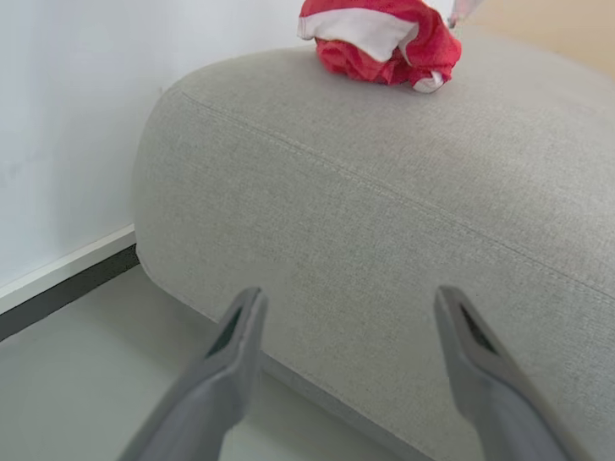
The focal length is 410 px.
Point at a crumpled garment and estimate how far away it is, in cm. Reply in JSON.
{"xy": [383, 28], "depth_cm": 35.1}
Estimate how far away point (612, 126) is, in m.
0.499
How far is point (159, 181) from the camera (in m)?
0.396
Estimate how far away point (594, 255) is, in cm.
30.1
